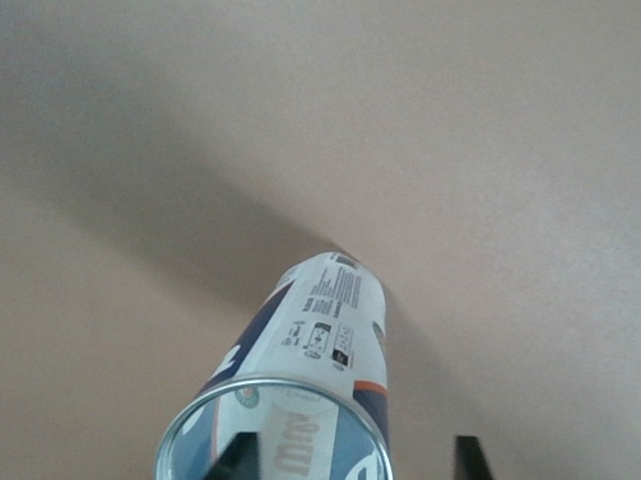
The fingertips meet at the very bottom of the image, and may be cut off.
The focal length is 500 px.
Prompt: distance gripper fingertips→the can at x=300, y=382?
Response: I'd put it at 37 mm.

